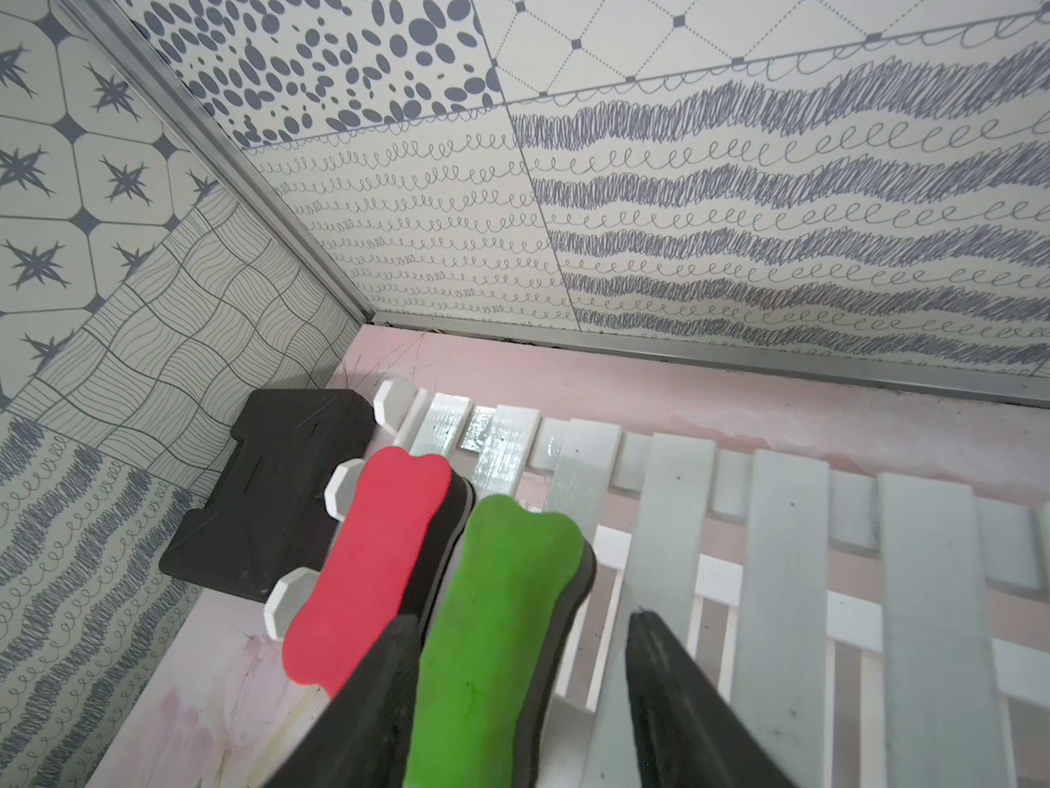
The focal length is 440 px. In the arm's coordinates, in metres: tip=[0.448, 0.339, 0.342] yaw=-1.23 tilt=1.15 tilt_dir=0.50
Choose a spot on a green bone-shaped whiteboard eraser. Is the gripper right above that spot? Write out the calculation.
Green bone-shaped whiteboard eraser: pixel (508, 546)
Spot straight below the gripper: (544, 653)
Offset right in the image ≈ -0.009 m
Offset up in the image ≈ 0.025 m
Image right, in the arm's axes = (cos(yaw), sin(yaw)) = (cos(-1.23), sin(-1.23)) = (0.334, -0.942)
Image up, in the arm's axes = (-sin(yaw), cos(yaw)) = (0.942, 0.334)
Move = offset right × image right + offset up × image up = -0.009 × (0.334, -0.942) + 0.025 × (0.942, 0.334) = (0.021, 0.017) m
Goal = tip + move = (0.448, 0.339) + (0.021, 0.017) = (0.469, 0.356) m
Length of the move = √(0.021² + 0.017²) = 0.027 m
Lined up (within 0.02 m)? 0.027 ≥ 0.02, so no
